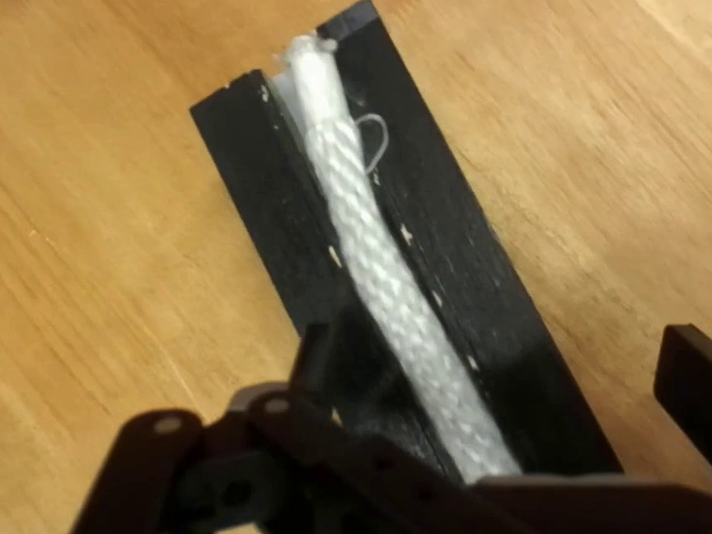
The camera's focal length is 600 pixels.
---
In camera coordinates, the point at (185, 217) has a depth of 0.259 m.
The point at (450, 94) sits 0.239 m from the camera.
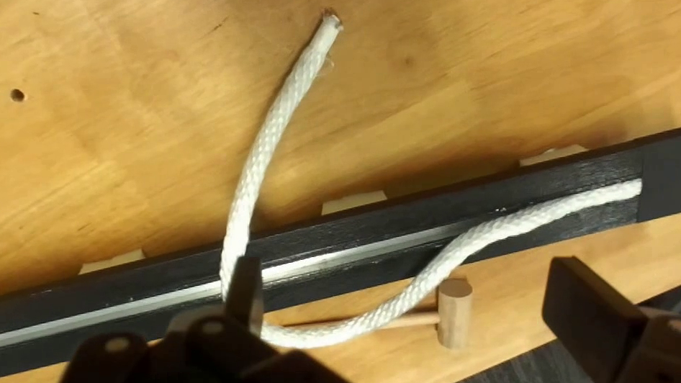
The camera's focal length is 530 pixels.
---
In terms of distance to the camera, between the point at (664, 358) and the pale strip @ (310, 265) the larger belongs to the pale strip @ (310, 265).
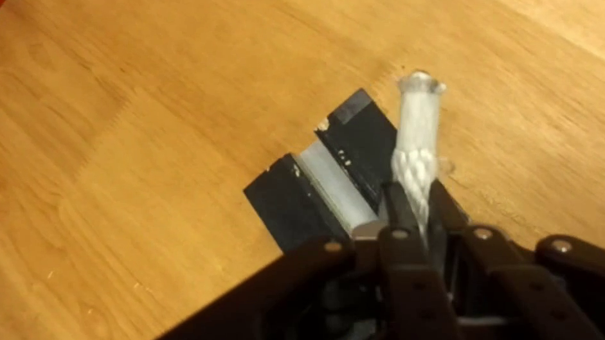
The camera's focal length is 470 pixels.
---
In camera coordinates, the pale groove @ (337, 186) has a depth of 0.187 m.
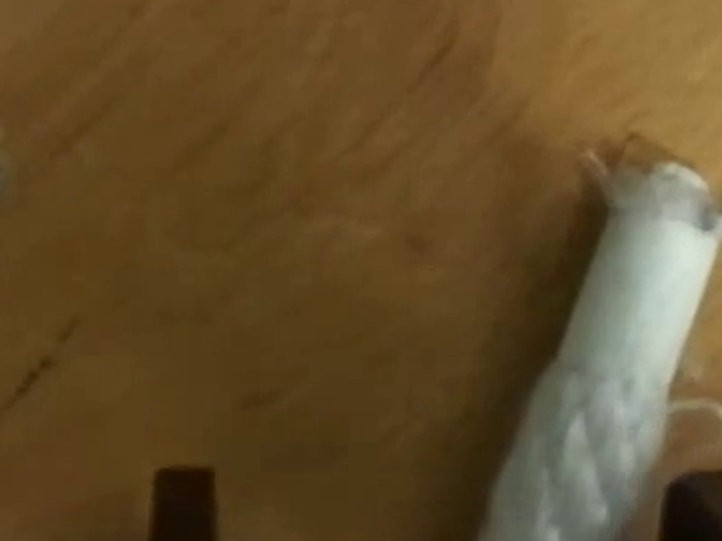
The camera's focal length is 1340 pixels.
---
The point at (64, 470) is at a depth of 0.165 m.
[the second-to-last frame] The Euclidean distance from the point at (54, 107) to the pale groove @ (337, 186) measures 0.232 m.
